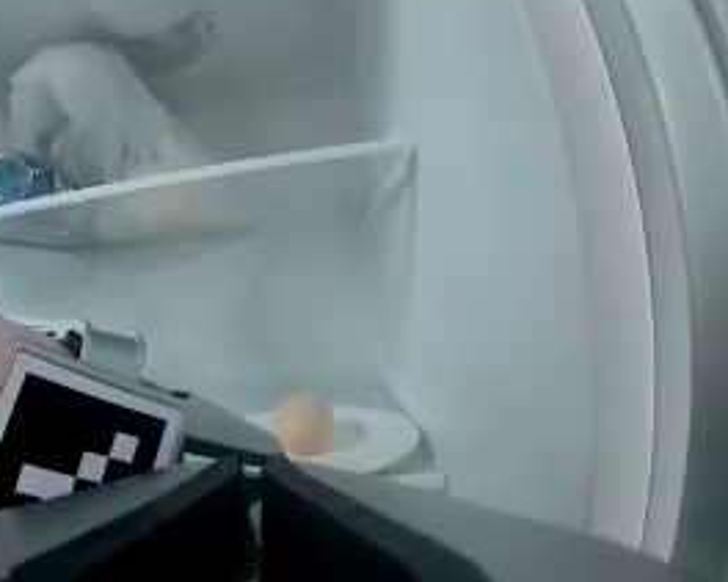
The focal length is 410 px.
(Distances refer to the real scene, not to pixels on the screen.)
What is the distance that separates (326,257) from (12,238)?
0.36 m

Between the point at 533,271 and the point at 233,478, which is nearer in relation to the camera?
the point at 233,478

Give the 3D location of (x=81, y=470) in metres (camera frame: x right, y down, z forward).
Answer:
(-0.068, 0.047, 0.084)

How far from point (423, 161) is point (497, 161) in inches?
3.69

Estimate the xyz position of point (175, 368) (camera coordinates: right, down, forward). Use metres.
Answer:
(-0.238, 0.103, 0.493)

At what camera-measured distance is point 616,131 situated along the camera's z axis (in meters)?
0.09

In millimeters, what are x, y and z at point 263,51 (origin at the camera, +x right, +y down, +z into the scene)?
(-100, -267, 410)

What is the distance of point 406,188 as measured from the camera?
28.3cm

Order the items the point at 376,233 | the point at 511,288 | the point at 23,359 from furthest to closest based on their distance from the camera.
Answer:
1. the point at 376,233
2. the point at 511,288
3. the point at 23,359

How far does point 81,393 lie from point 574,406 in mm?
134

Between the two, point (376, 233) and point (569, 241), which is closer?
point (569, 241)

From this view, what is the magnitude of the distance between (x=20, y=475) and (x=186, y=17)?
0.41 meters

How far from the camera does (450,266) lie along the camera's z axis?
0.731ft

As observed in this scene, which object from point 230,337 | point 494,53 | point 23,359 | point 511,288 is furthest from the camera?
point 230,337

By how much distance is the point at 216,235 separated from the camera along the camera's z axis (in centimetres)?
48.8

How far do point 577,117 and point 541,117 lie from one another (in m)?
0.02

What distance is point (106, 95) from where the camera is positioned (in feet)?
1.02

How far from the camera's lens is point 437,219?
0.759ft

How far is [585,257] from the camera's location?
10.8 cm

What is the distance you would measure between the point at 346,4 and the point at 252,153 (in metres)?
0.21

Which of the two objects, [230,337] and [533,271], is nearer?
[533,271]

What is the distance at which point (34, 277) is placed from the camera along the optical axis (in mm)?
372

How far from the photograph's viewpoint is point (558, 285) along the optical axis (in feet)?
0.41
